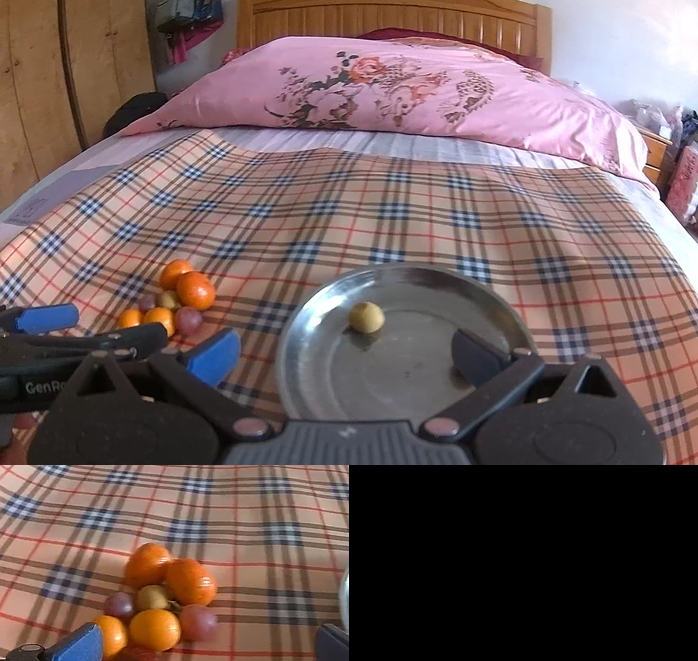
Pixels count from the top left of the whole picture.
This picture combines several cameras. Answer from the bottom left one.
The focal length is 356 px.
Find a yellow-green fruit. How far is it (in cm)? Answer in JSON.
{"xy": [152, 598], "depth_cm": 27.2}
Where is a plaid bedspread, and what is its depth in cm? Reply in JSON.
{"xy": [231, 498], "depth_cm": 43.6}
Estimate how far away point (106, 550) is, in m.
0.339
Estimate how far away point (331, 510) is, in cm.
41.8
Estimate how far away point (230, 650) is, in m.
0.263
